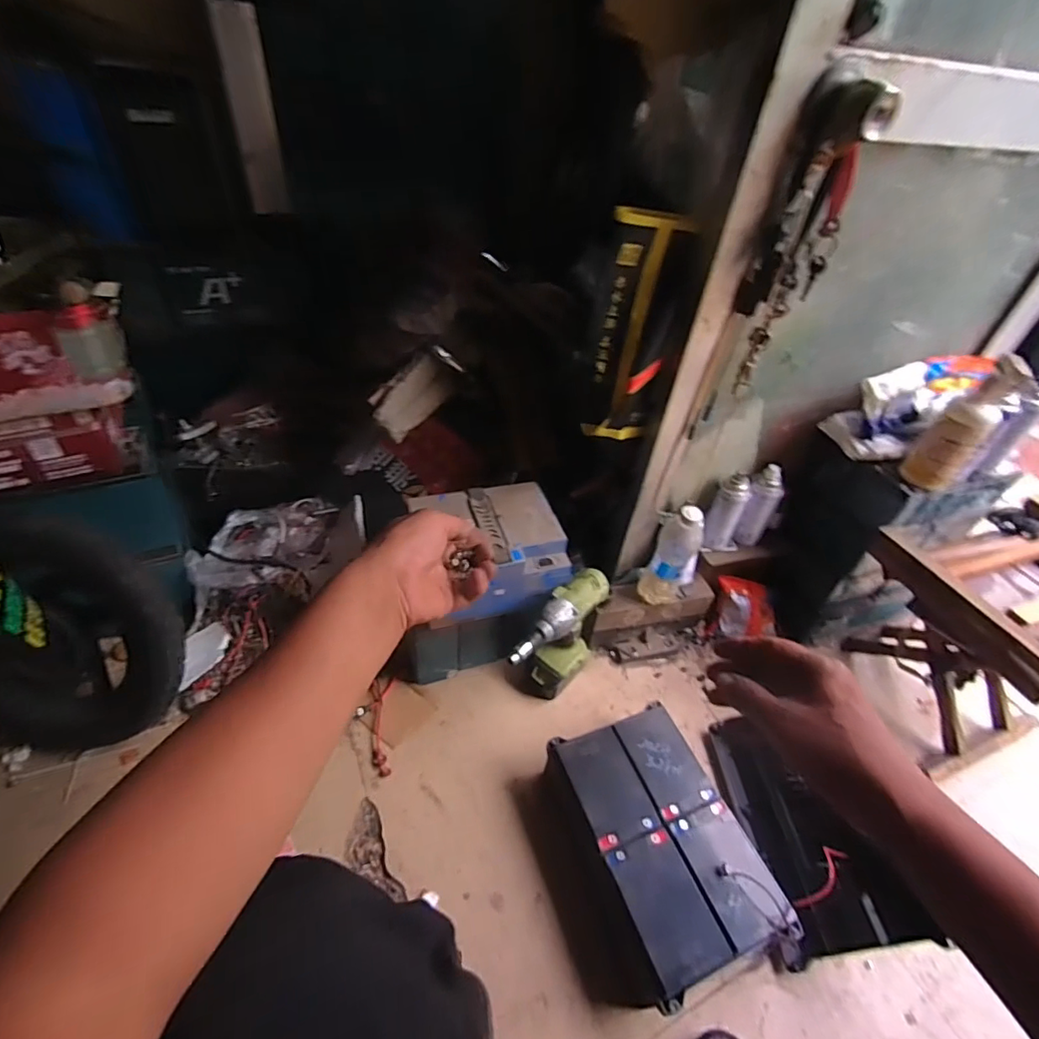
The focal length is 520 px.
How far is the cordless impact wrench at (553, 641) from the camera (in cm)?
85.9
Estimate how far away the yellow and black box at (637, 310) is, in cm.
72.2
